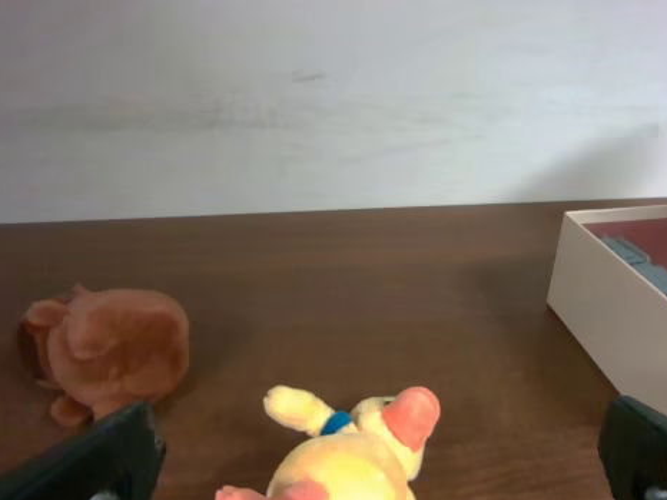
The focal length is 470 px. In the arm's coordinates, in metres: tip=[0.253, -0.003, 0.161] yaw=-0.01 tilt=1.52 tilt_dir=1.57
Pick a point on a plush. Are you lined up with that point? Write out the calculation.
Plush: pixel (102, 338)
Going straight down, the gripper lands: below the picture
Error right in the picture ≈ -0.176 m
Error up in the picture ≈ 0.158 m
Picture right, in the arm's axes = (cos(yaw), sin(yaw)) = (cos(-0.01), sin(-0.01)) = (1.000, -0.010)
Picture up, in the arm's axes = (-sin(yaw), cos(yaw)) = (0.010, 1.000)
Move = error right · picture right + error up · picture up = -0.176 · (1.000, -0.010) + 0.158 · (0.010, 1.000) = (-0.174, 0.160) m
Target = tip + move = (0.253, -0.003) + (-0.174, 0.160) = (0.079, 0.157) m
Length of the move = √((-0.174)² + 0.160²) = 0.236 m
Lined up (within 0.02 m)? 0.236 ≥ 0.02, so no
